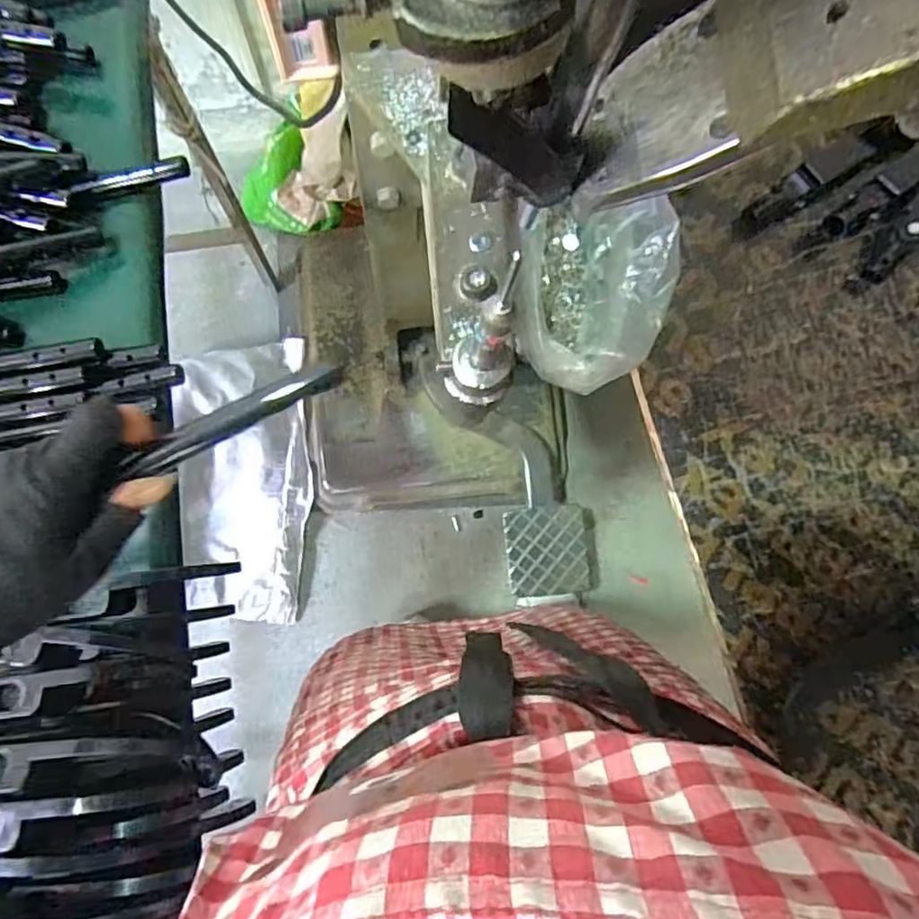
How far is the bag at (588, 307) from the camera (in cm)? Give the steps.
Edge pixels: (576, 208), (576, 394)
Actual size ≈ 14.0 cm
Apparent size = 394 - 208 = 186 px
Focal length ≈ 640 px
Distance from the camera = focal length × actual size / apparent size = 640 × 14.0 / 186 = 48.2 cm
